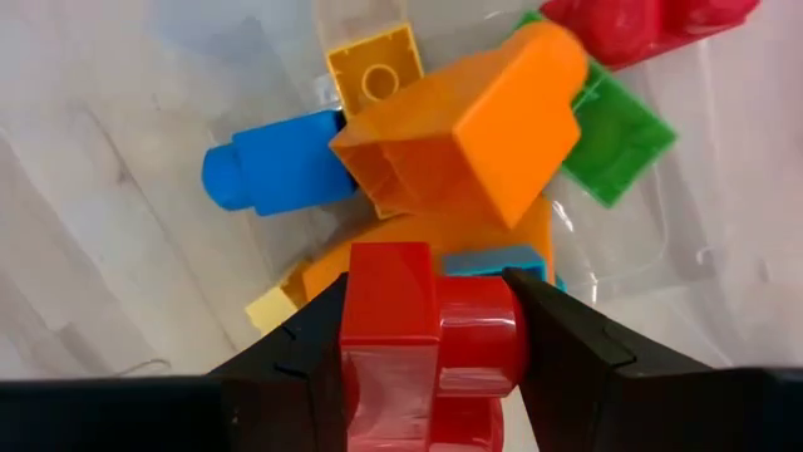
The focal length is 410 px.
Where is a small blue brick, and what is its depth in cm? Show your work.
Pixel: (277, 173)
Edge pixels: (267, 124), (285, 211)
Apparent span = √((285 − 267)² + (211 − 124)²) = 89 px
True span ≈ 3.1 cm
Distance from the camera = focal length × true span ÷ apparent span = 410 × 3.1 ÷ 89 = 14.3 cm
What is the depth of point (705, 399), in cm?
4.3
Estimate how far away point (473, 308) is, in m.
0.080
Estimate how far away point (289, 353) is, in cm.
6.4
